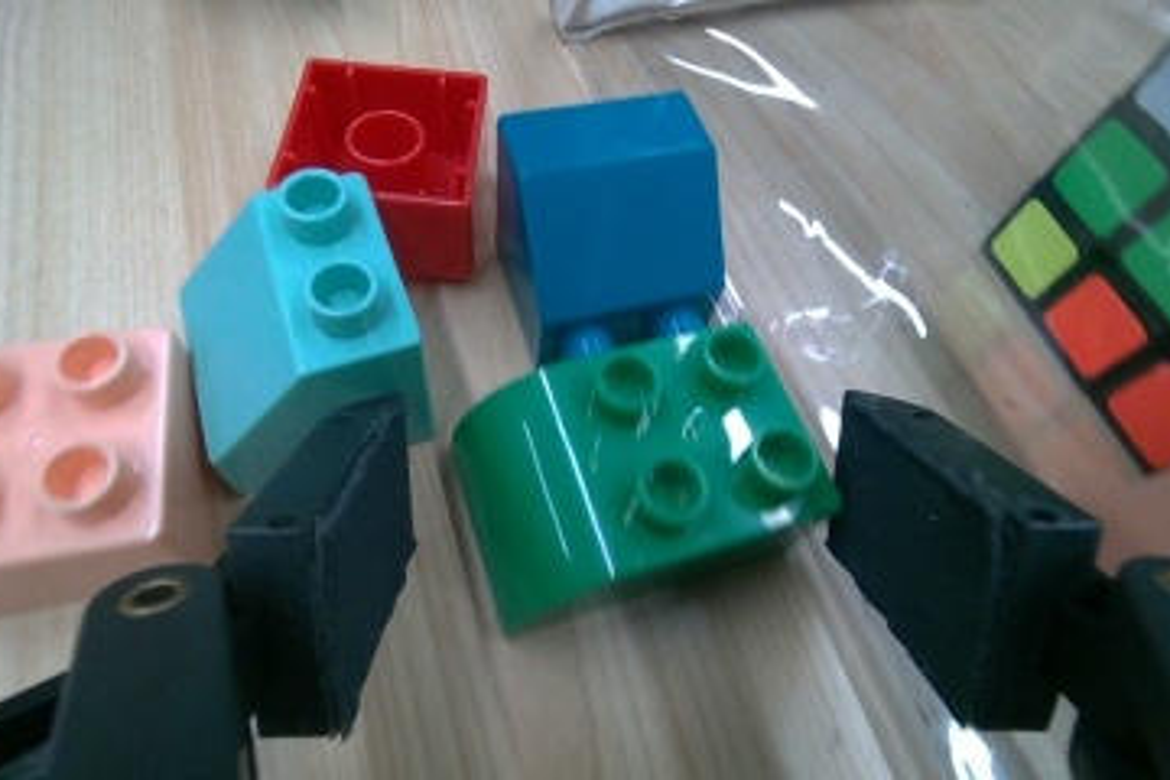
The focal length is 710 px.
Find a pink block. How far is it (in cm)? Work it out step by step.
Location: (21, 466)
Edge pixels: (17, 344), (48, 602)
Size in the image = √((48 - 17)² + (602 - 344)²) = 260 px
True size ≈ 3.5 cm
Distance = focal length × true size / size in the image = 710 × 3.5 / 260 = 9.6 cm
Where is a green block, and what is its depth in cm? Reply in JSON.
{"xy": [638, 472], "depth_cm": 9.4}
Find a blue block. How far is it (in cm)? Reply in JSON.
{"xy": [609, 209], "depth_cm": 10.6}
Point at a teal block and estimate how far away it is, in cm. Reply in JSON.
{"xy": [300, 326], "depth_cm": 9.1}
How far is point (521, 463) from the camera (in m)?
0.10
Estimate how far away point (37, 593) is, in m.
0.09
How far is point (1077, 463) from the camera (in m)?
0.12
